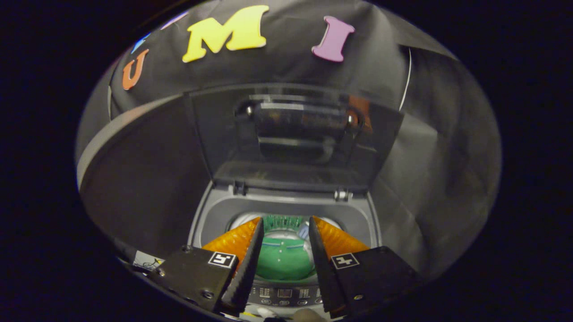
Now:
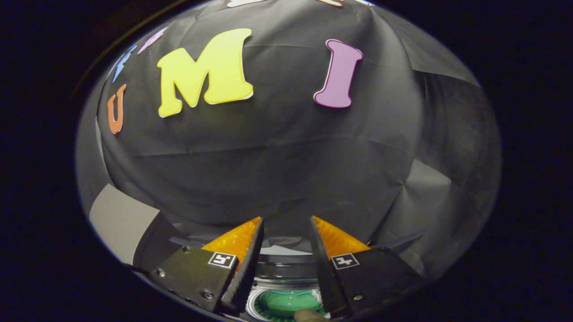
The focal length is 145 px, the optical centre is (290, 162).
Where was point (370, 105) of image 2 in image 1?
[358, 61]
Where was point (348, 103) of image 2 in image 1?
[341, 58]
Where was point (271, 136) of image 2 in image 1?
[275, 74]
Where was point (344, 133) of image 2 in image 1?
[336, 79]
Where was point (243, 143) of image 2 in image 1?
[252, 79]
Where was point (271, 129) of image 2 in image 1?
[276, 69]
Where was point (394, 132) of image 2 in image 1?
[379, 84]
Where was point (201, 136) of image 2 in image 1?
[217, 74]
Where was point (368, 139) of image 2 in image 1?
[356, 87]
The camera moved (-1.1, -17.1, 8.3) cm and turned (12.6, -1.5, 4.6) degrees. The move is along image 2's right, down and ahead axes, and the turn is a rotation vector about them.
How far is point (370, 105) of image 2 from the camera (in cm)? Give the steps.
In image 1: (358, 61)
Lens distortion: too large to triangulate
Depth ≈ 37.4 cm
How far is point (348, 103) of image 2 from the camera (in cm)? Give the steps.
In image 1: (341, 58)
Lens distortion: too large to triangulate
Depth ≈ 37.6 cm
